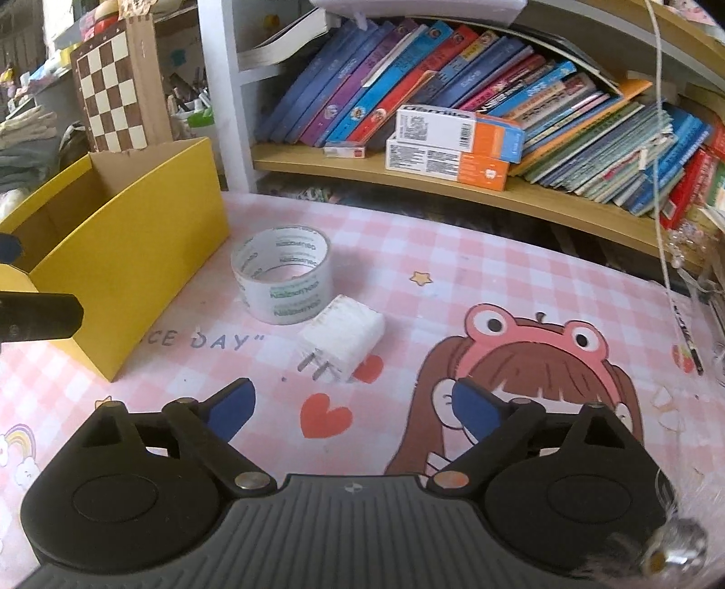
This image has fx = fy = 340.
(1) Let me know whether the white charger plug exceeds 0.025 meters in width. (Y/N)
Solution: Y
(2) Give an estimate of the distance between the white charger plug at (342, 338) and the yellow cardboard box at (136, 254).
Solution: The 3D distance between the white charger plug and the yellow cardboard box comes to 0.179 meters.
(3) What distance is the white charger plug from the camera at?
Solution: Judging by eye, the white charger plug is 0.223 meters from the camera.
